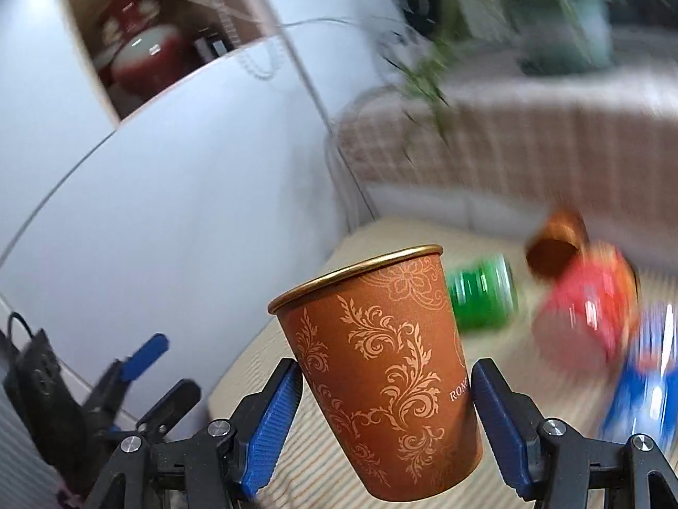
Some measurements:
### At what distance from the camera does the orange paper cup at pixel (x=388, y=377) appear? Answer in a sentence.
From the viewpoint of this photo, the orange paper cup at pixel (x=388, y=377) is 0.090 m away.

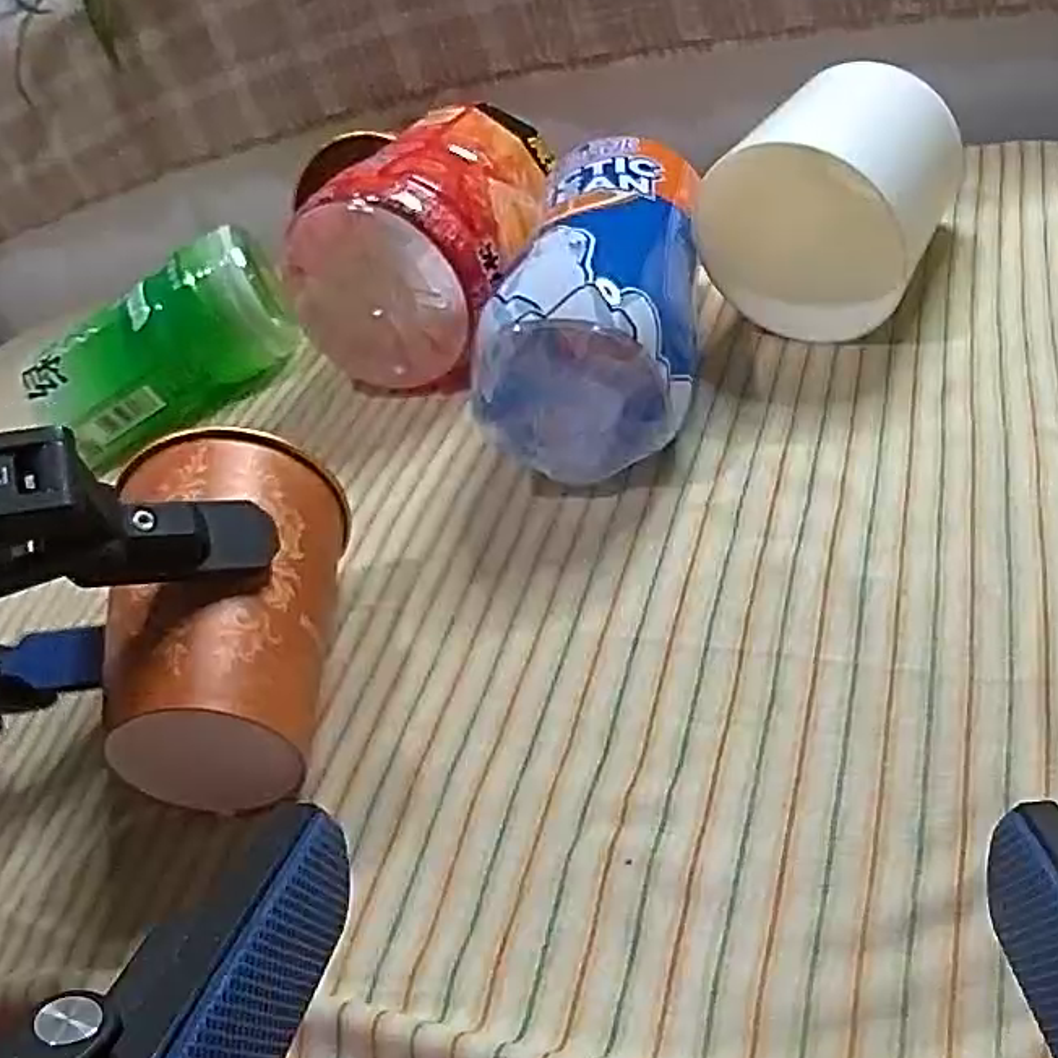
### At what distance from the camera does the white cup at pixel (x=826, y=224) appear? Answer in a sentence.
From the viewpoint of this photo, the white cup at pixel (x=826, y=224) is 0.292 m away.

